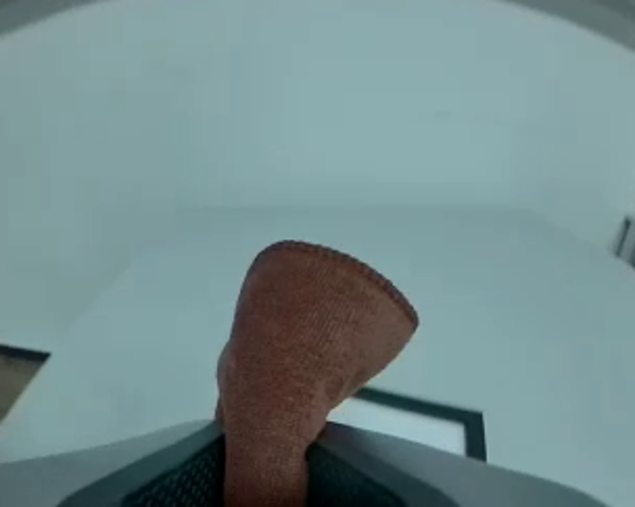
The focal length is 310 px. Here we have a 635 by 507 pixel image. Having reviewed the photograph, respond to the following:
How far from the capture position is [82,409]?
0.22m

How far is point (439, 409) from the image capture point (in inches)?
9.74

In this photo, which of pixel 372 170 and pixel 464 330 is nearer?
pixel 464 330

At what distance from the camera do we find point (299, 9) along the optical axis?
67.3 centimetres

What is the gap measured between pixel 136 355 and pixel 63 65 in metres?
0.90

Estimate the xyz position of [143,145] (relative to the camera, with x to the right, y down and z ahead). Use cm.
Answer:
(-47.6, -30.9, 77.3)

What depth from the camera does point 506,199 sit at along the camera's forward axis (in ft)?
2.99

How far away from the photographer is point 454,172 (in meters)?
0.87

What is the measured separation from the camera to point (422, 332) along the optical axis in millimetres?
344

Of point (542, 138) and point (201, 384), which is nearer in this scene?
point (201, 384)

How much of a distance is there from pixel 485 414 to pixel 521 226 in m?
0.62

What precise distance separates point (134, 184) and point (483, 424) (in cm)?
95.1

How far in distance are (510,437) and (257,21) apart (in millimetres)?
905

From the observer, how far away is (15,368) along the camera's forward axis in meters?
1.03

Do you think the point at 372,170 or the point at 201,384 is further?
the point at 372,170

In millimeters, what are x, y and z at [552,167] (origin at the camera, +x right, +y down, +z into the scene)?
(738, -270, 878)

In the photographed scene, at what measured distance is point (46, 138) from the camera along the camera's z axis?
725mm

